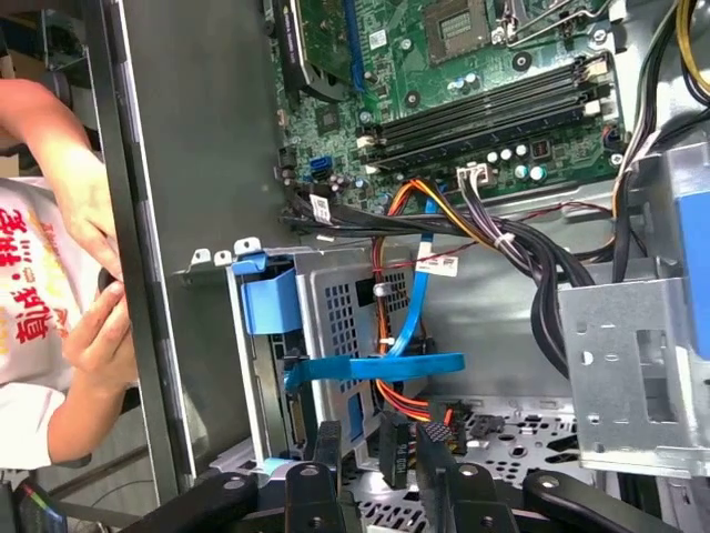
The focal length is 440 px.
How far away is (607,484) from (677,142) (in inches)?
7.40

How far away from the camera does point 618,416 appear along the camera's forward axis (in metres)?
0.138

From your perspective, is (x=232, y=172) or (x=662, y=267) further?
(x=232, y=172)

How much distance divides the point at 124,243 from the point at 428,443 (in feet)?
0.633

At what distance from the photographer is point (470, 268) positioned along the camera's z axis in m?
0.321

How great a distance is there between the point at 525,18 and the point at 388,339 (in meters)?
0.215

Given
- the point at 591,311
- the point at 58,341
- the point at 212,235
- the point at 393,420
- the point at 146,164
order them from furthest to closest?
the point at 58,341, the point at 212,235, the point at 146,164, the point at 393,420, the point at 591,311

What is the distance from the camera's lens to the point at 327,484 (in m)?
0.106

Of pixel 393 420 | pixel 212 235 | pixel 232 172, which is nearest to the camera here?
pixel 393 420

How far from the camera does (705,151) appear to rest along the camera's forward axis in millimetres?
122

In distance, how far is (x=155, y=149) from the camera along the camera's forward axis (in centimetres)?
24.5

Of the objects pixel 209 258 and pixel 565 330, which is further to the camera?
pixel 209 258

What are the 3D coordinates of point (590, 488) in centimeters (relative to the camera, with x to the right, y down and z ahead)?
(5.7, 5.2, 10.4)

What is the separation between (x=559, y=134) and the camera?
265 millimetres

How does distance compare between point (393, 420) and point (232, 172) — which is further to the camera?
point (232, 172)

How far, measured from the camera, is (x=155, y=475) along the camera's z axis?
0.799ft

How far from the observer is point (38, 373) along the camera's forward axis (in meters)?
0.694

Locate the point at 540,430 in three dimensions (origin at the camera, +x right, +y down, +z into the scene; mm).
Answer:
(118, 99, 274)

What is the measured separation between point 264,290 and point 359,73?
0.194m

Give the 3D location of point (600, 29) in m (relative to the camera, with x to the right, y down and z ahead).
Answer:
(0.143, -0.139, 0.251)

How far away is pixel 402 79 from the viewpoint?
0.316 m

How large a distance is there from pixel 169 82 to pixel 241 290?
142 millimetres

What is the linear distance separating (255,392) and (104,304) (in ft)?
0.994
